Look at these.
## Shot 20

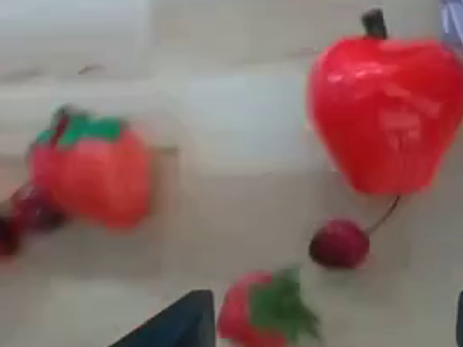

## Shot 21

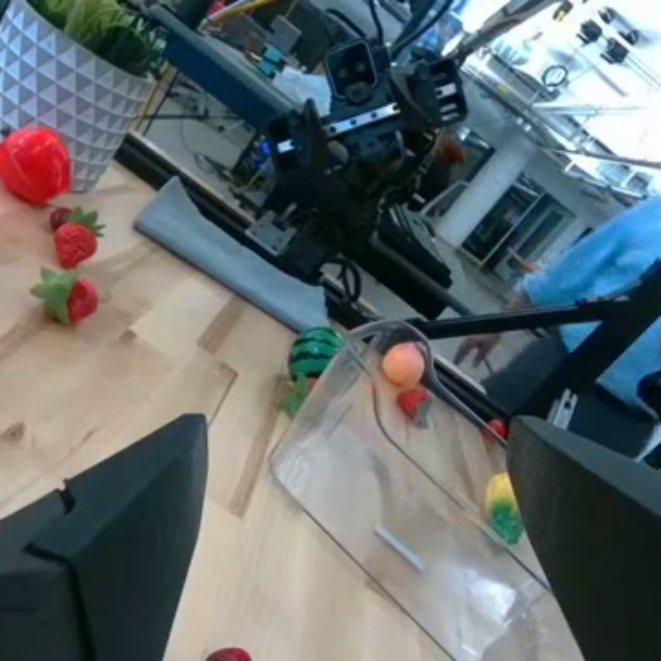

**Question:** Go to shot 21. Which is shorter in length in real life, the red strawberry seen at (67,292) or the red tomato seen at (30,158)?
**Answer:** the red strawberry

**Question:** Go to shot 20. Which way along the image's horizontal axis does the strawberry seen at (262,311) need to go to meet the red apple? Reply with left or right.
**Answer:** right

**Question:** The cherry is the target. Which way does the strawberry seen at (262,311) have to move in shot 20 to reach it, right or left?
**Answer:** right

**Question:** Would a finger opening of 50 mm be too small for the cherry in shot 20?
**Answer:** no

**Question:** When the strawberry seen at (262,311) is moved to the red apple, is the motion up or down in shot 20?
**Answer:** up

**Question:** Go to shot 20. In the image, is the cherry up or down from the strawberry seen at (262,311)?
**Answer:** up

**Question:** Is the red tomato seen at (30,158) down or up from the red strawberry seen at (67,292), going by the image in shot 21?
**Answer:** up

